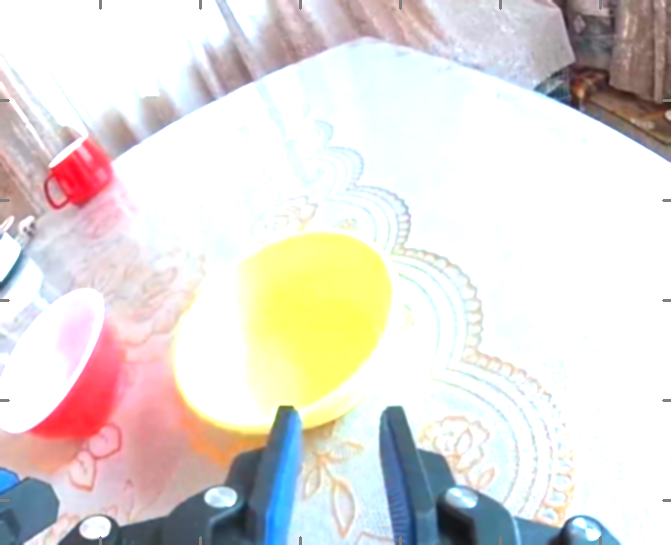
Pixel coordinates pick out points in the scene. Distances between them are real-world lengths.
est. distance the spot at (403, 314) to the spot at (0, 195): 213cm
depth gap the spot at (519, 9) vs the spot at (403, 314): 112cm
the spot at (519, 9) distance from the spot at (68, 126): 193cm
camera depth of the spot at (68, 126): 144cm
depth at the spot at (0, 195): 150cm
